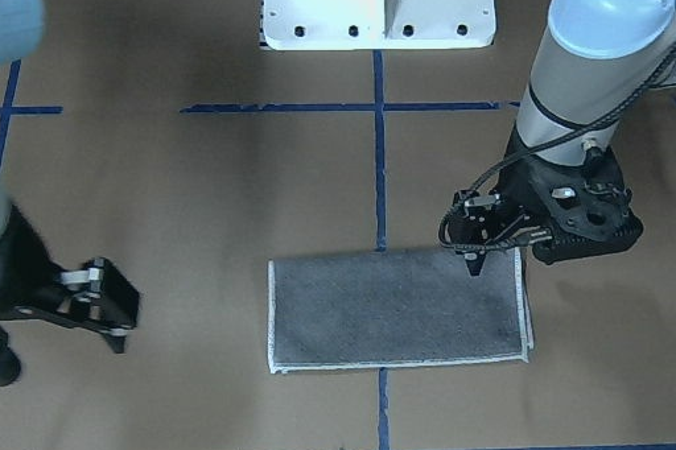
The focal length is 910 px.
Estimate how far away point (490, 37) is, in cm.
103.3
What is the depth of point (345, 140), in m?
0.973
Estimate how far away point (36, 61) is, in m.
1.000
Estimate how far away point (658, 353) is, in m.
0.888
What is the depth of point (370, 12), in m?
1.005
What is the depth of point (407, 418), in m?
0.849
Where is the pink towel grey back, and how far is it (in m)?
(431, 306), 0.890 m
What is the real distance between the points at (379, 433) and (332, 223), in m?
0.232
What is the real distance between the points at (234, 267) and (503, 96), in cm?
35.2
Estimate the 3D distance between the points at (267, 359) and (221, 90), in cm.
33.1
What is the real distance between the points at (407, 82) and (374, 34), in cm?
6.4
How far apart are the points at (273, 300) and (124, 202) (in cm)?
19.6
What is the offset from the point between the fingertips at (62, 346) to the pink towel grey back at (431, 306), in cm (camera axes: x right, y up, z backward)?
28.1, 3.9, -18.6
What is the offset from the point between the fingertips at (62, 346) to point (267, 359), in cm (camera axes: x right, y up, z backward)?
12.6, -1.2, -16.3
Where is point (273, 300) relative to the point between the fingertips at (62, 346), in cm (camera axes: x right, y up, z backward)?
12.9, 4.5, -18.0
